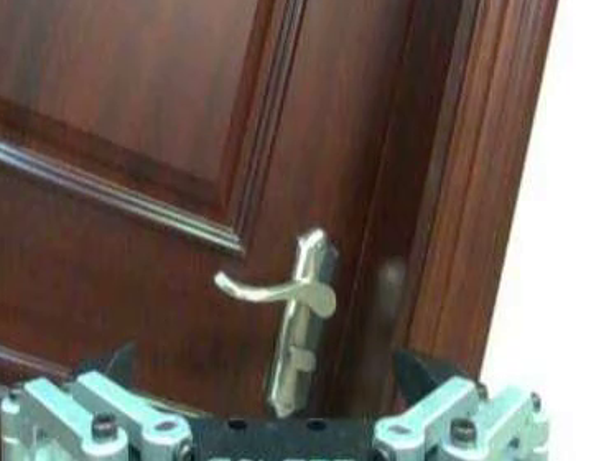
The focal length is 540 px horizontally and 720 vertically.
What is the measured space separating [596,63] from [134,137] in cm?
44.4

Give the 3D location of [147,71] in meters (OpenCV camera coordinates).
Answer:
(-0.156, -0.116, 0.500)

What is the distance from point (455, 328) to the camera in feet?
1.58

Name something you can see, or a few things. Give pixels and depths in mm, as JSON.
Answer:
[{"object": "door", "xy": [257, 367], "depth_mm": 545}]

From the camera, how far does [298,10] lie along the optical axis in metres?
0.54

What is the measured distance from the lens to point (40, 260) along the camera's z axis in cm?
47.4

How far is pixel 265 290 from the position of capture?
1.645ft

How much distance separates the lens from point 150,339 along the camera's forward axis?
1.676ft

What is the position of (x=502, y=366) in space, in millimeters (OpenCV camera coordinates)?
(175, 91, 521)

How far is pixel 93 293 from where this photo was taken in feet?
1.61

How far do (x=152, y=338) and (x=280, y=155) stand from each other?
18.6 centimetres

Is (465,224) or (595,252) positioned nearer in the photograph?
(465,224)

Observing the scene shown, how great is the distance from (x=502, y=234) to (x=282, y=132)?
21.5 cm

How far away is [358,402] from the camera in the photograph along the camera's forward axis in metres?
0.52

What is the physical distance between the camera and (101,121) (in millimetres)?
488

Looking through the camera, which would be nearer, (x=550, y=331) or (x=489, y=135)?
(x=489, y=135)

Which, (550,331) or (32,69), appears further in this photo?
(550,331)

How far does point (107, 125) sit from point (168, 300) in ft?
0.46
